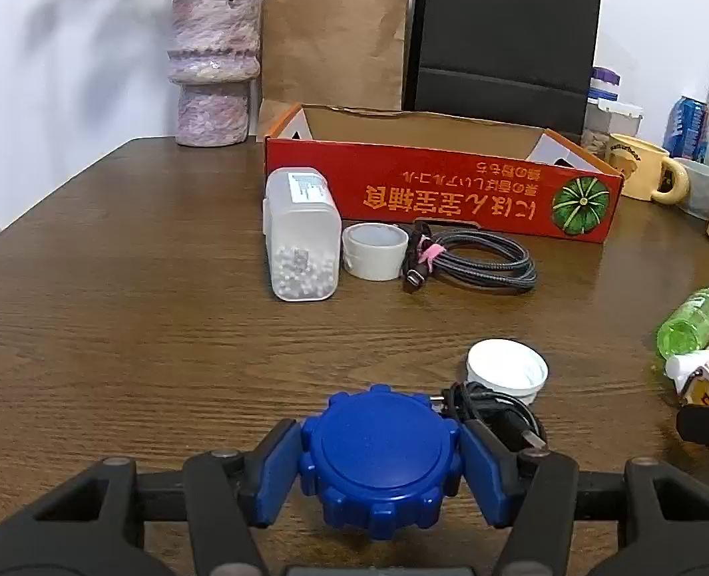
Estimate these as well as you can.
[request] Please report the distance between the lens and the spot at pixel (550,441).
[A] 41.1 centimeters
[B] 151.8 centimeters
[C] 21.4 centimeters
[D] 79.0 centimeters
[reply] C
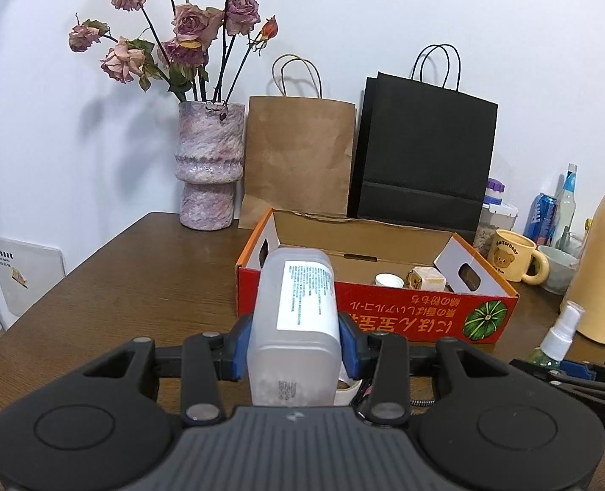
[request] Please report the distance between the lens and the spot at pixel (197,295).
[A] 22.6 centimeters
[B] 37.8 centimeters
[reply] B
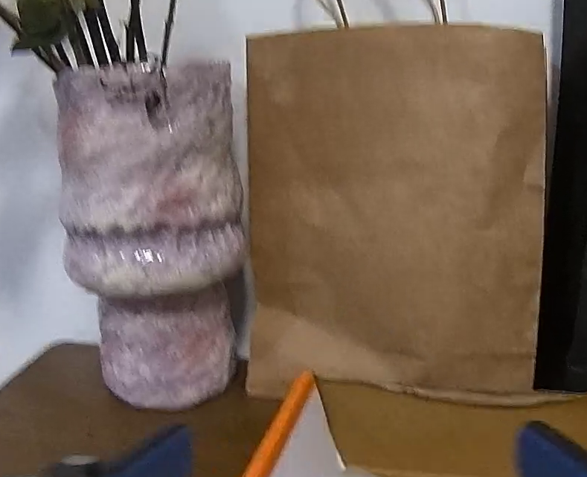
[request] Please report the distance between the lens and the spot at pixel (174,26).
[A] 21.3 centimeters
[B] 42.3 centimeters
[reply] B
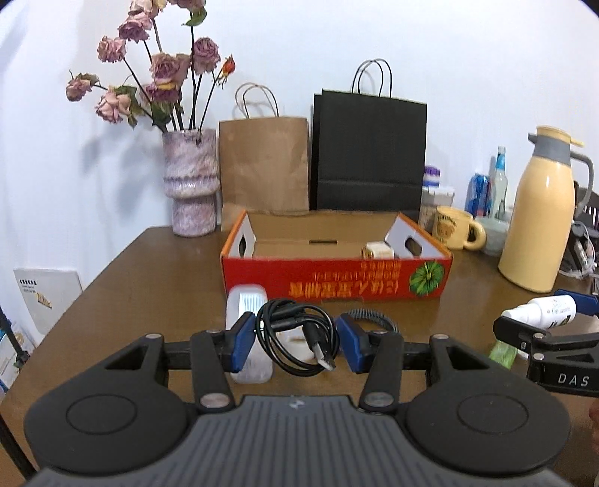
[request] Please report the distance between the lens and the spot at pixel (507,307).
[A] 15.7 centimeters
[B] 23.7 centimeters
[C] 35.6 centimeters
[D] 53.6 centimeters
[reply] C
